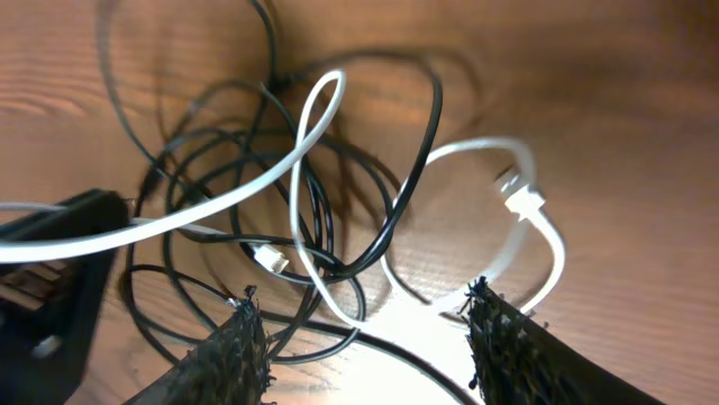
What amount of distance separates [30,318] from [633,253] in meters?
0.27

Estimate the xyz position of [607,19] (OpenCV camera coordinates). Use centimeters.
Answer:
(13.1, -9.5, 18.9)

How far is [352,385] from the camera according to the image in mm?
242

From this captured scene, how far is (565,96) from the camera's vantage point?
19.6 cm

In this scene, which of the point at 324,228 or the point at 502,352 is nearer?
the point at 502,352

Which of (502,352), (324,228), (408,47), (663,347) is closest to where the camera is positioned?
(502,352)

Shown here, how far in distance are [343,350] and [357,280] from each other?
0.161 feet

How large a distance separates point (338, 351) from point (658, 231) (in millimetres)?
196

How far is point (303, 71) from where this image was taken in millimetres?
256

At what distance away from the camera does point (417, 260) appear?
0.23m

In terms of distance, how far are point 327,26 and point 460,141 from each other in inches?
4.78

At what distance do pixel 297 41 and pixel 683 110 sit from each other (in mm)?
229

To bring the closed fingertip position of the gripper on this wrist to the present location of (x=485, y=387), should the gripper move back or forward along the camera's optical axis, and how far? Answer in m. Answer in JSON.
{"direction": "back", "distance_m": 0.022}

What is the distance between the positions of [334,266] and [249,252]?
0.233 ft

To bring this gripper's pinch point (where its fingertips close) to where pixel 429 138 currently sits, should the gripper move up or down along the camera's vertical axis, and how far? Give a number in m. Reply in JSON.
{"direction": "up", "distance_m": 0.070}

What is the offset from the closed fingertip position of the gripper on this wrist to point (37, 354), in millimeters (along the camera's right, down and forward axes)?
(-117, 22, 38)

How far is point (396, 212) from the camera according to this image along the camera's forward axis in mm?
225

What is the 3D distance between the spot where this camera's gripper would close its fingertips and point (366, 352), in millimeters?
157

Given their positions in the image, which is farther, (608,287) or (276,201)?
(276,201)

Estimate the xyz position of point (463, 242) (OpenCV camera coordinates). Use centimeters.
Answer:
(6.3, 2.4, 21.6)

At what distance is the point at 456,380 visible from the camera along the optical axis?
21.7 centimetres

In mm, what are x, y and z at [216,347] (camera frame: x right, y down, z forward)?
(-29, 30, 75)

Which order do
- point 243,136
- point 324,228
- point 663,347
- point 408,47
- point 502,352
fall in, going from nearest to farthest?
point 502,352
point 663,347
point 408,47
point 324,228
point 243,136

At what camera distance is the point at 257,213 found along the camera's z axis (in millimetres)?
270

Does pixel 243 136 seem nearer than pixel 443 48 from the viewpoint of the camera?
No

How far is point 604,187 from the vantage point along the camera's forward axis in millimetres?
189

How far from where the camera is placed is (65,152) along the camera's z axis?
0.35 m
